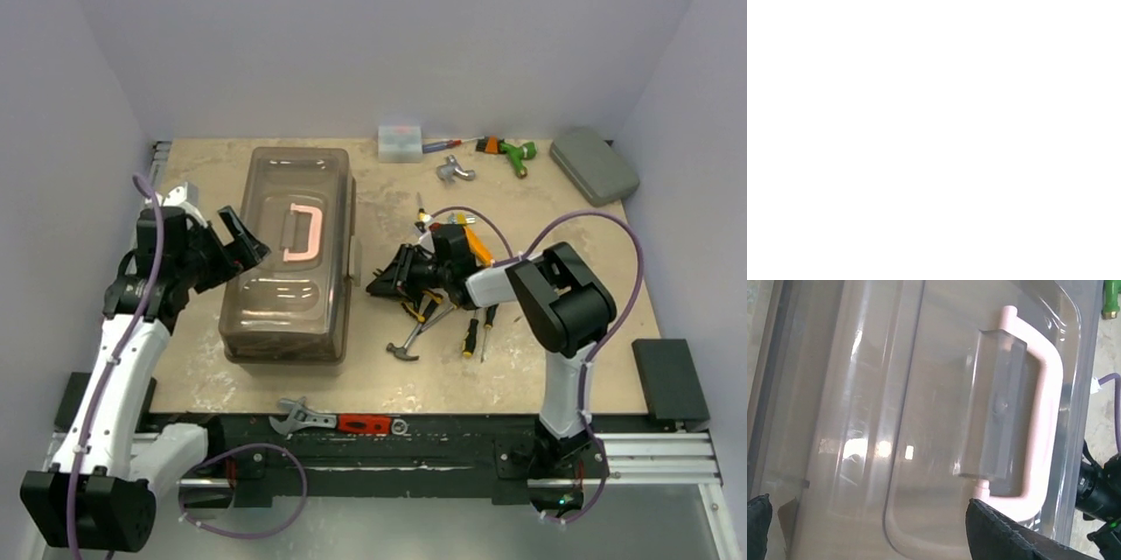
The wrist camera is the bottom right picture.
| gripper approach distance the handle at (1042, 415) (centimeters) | 6.6 |
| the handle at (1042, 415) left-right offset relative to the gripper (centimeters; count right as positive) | 10.1 |
